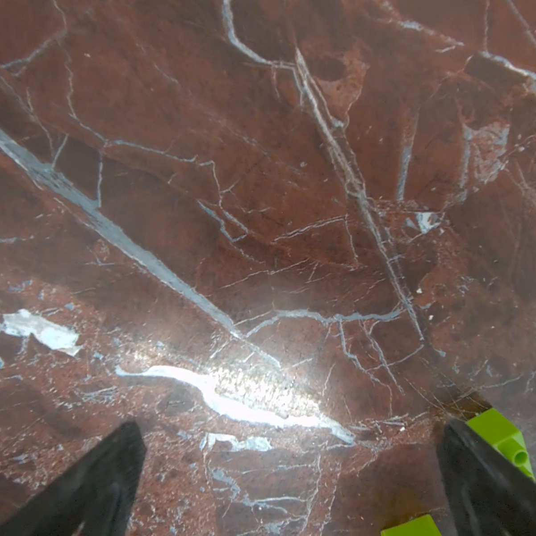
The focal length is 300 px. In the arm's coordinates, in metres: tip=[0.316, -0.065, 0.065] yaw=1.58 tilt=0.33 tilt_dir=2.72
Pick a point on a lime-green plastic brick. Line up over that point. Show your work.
Lime-green plastic brick: at (500, 435)
Where the gripper would land: (276, 355)
Gap right in the image ≈ 0.116 m
Gap up in the image ≈ -0.043 m
Image right, in the arm's axes = (cos(yaw), sin(yaw)) = (cos(1.58), sin(1.58)) = (-0.009, 1.000)
Image up, in the arm's axes = (-sin(yaw), cos(yaw)) = (-1.000, -0.009)
Move = gap right × image right + gap up × image up = 0.116 × (-0.009, 1.000) + (-0.043) × (-1.000, -0.009) = (0.042, 0.116) m
Target = tip + move = (0.316, -0.065) + (0.042, 0.116) = (0.358, 0.051) m
Distance to move = √(0.042² + 0.116²) = 0.123 m
Lined up before the move (within 0.02 m)? 0.123 ≥ 0.02, so no
